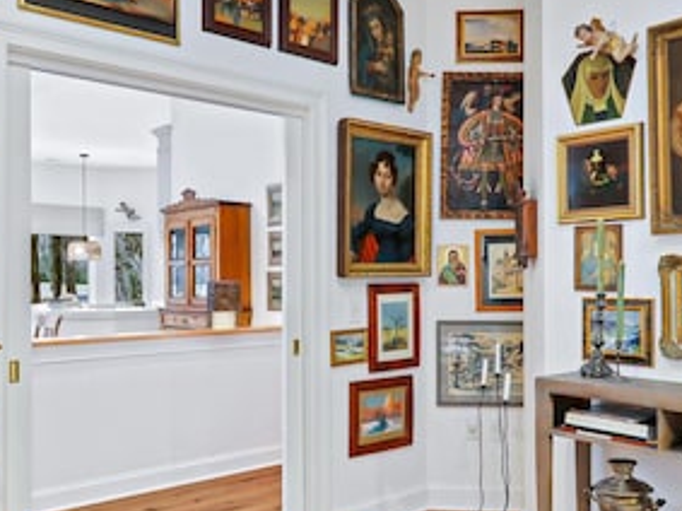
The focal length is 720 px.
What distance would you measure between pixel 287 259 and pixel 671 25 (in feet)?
6.59

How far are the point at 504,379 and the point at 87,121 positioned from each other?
5.27m

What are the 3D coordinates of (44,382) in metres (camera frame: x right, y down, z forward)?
(-1.70, 0.73, 4.11)

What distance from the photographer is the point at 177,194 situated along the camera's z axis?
7.32m

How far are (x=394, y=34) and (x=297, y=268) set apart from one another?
141 centimetres

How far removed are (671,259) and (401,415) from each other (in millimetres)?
1755

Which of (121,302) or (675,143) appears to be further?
(121,302)

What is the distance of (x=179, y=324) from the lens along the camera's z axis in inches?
262

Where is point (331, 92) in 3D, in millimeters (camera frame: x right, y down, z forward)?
(-49, -824, 3708)

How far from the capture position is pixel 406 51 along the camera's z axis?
4.03 m

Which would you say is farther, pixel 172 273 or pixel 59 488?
pixel 172 273

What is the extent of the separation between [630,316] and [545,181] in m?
0.74

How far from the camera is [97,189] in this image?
35.2 ft

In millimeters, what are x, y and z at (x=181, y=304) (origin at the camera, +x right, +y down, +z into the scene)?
(-1474, 468, 6668)

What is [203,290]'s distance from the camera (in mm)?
6370

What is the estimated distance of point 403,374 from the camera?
13.1 ft

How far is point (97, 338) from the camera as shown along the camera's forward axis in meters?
4.33

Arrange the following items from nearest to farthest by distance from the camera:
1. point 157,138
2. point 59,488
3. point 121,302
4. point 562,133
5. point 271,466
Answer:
point 562,133 → point 59,488 → point 271,466 → point 157,138 → point 121,302

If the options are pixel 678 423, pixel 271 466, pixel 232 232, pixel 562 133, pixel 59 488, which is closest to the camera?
pixel 678 423

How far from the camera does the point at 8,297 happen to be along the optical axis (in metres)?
2.75

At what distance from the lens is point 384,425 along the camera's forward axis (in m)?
3.90

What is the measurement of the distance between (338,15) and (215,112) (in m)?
3.24

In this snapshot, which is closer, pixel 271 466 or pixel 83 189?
pixel 271 466
